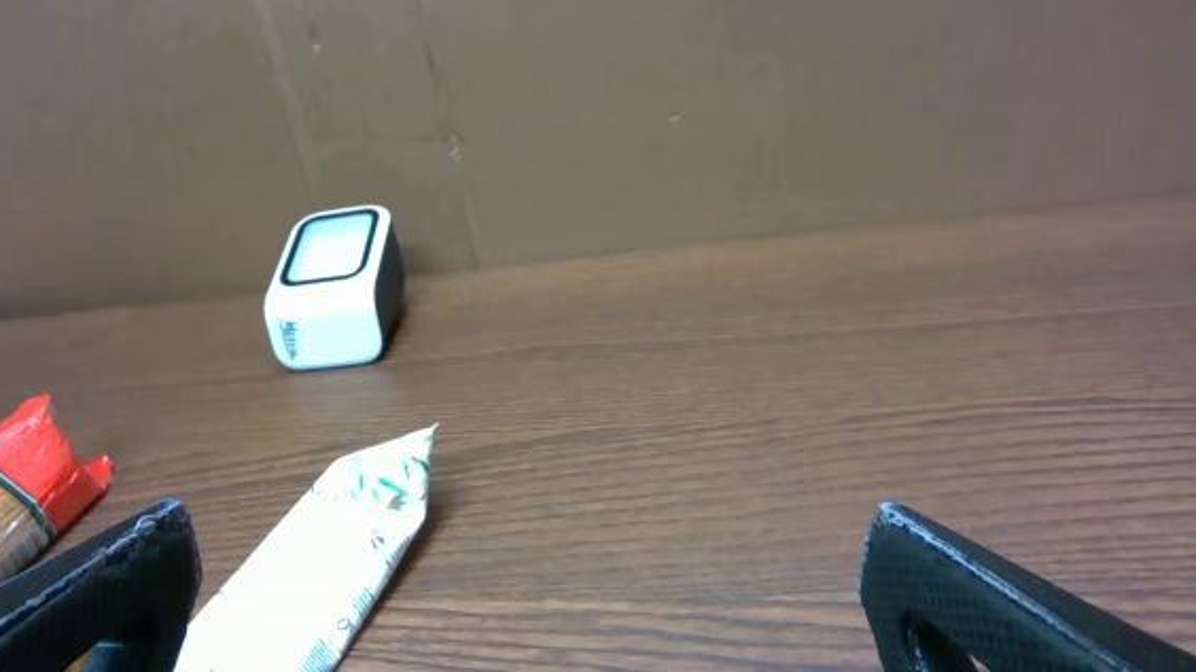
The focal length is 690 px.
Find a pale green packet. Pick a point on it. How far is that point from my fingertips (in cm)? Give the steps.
Where the fingertips would meet: pixel (524, 540), depth ≈ 9.5 cm
Pale green packet: pixel (280, 620), depth ≈ 27.9 cm
Ahead = object depth - fingertip depth = 27.9 - 9.5 = 18.4 cm
Right of the fingertips ≈ -10.0 cm
Down from the fingertips ≈ 10.1 cm
Total distance = √(ahead² + right² + down²) = √(18.4² + (-10.0)² + 10.1²) = 23.3 cm
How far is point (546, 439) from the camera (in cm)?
40.6
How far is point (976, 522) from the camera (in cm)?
29.8
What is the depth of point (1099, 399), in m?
0.351
